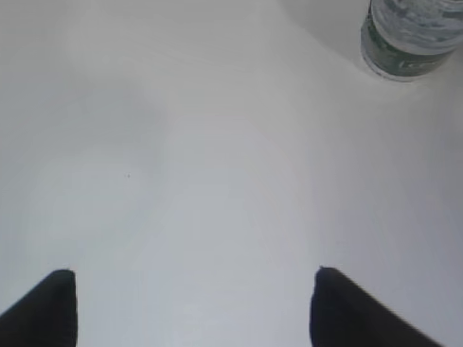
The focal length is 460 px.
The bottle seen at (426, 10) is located 189mm from the end effector's fingertips.
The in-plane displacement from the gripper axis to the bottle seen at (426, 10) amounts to 112mm to the right and 68mm up.
